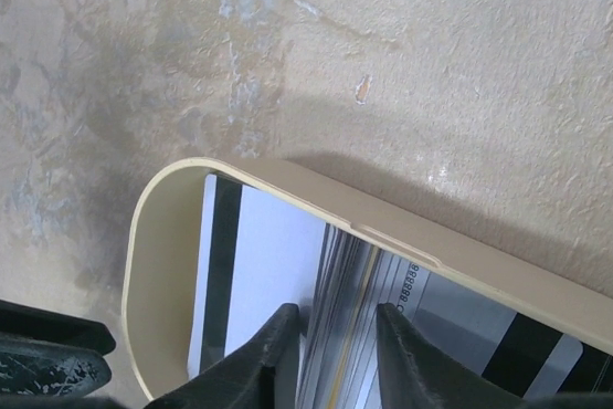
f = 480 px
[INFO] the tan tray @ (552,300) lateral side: right
